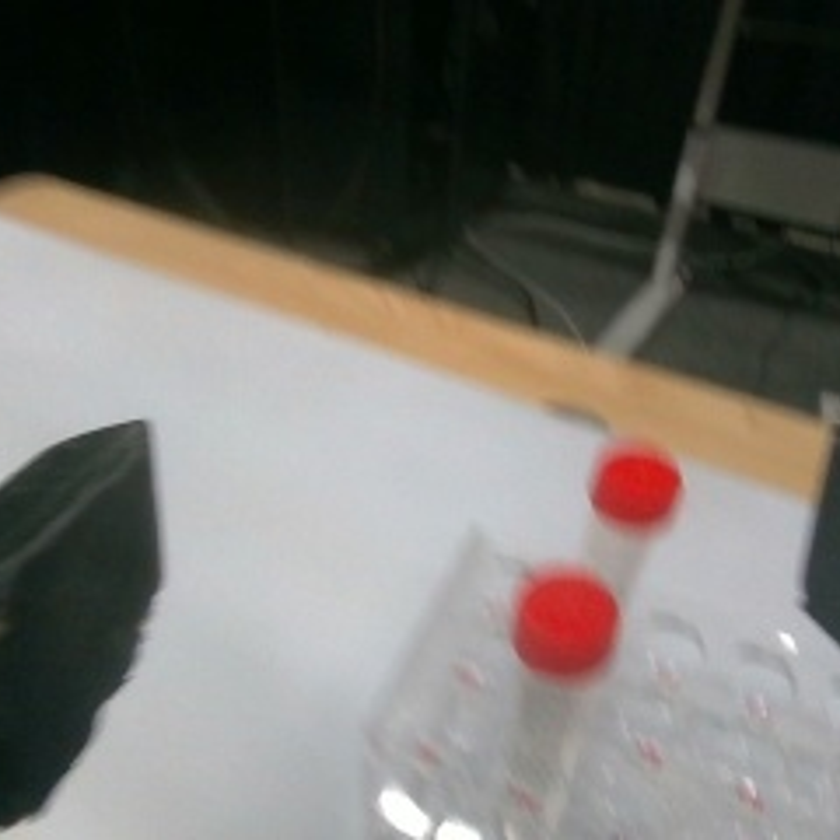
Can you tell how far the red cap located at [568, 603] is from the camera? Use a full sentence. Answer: From the viewpoint of this photo, the red cap located at [568, 603] is 15.2 centimetres away.
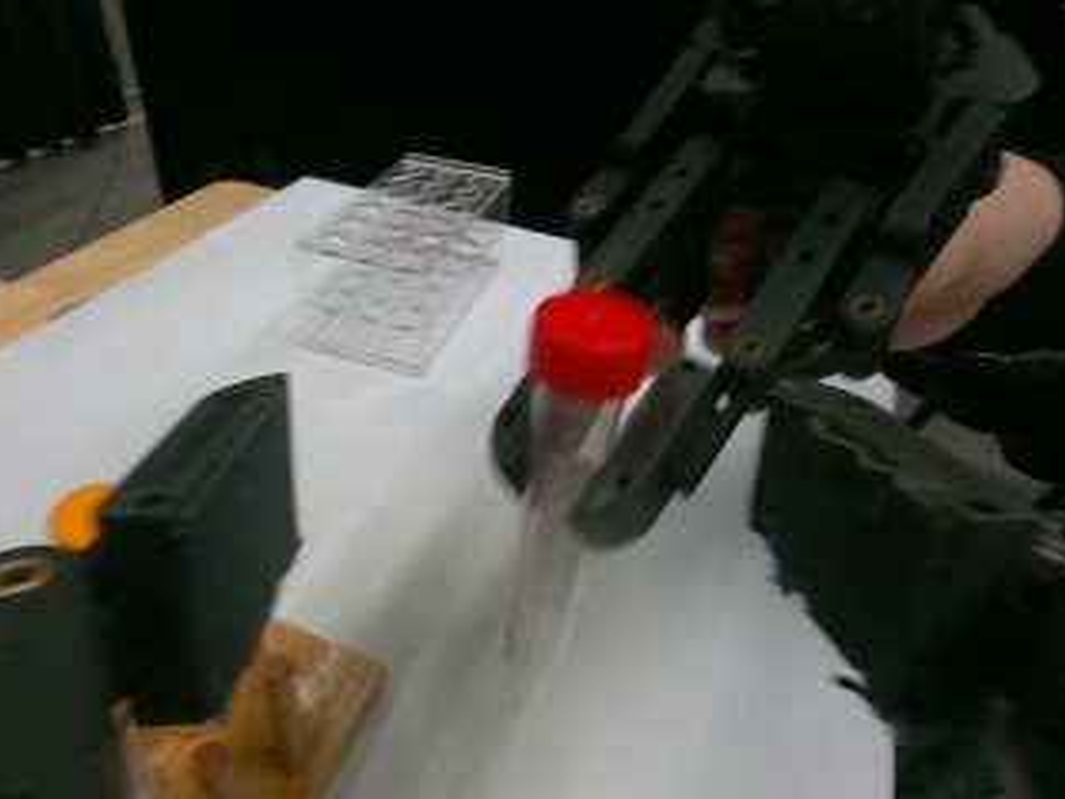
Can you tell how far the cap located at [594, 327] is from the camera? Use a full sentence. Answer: From the viewpoint of this photo, the cap located at [594, 327] is 12.6 centimetres away.
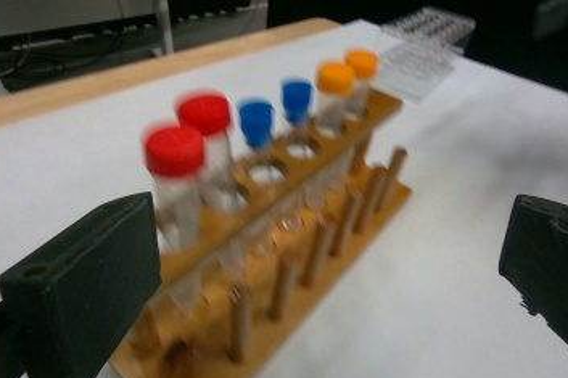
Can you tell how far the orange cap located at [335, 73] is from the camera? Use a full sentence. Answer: From the viewpoint of this photo, the orange cap located at [335, 73] is 18.9 centimetres away.
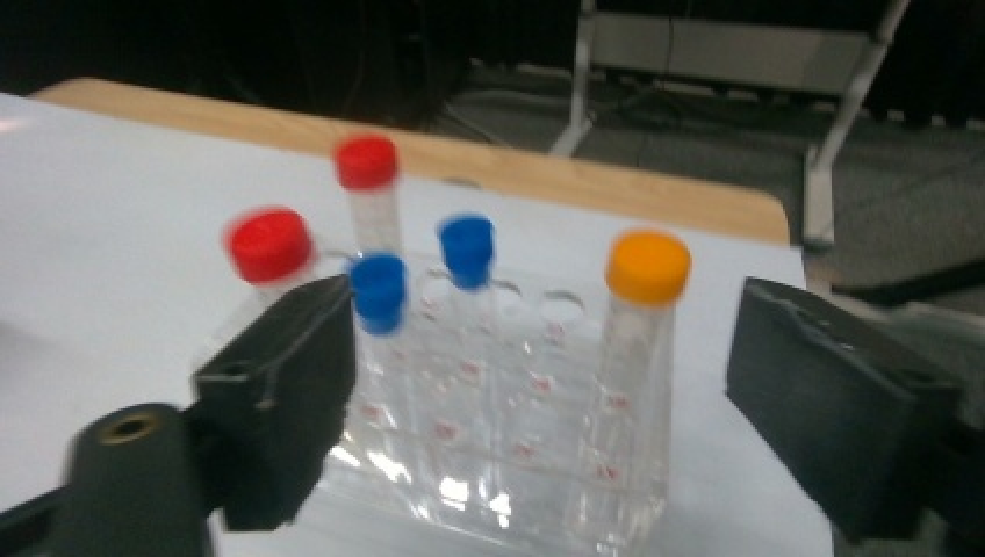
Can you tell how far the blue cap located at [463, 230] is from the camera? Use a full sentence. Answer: From the viewpoint of this photo, the blue cap located at [463, 230] is 14.7 centimetres away.
